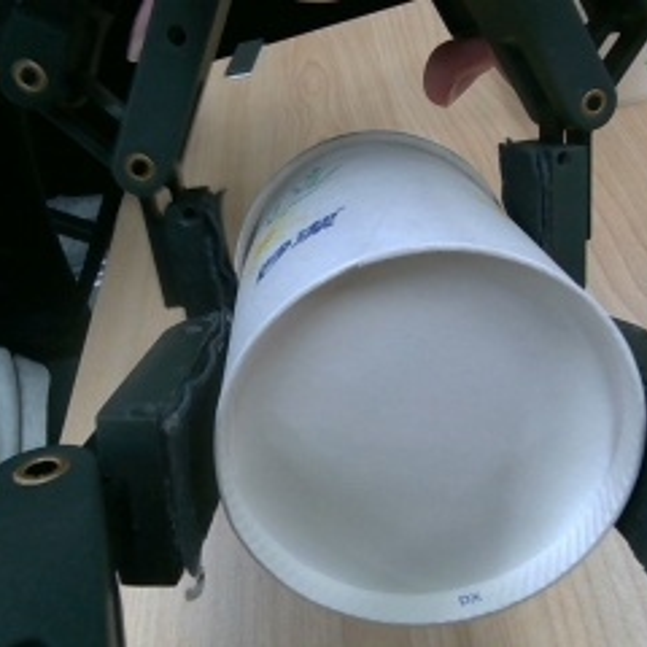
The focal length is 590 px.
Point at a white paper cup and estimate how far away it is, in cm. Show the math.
Pixel: (429, 432)
Endpoints: (244, 537), (547, 257)
Apparent size = √((547 - 244)² + (537 - 257)²) = 413 px
Real size ≈ 5.0 cm
Depth = focal length · real size / apparent size = 590 · 5.0 / 413 = 7.1 cm
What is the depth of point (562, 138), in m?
0.12
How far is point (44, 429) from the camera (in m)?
0.28
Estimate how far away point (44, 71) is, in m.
0.10
